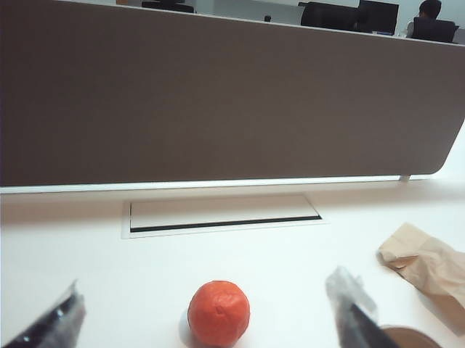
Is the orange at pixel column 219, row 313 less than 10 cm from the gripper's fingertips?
no
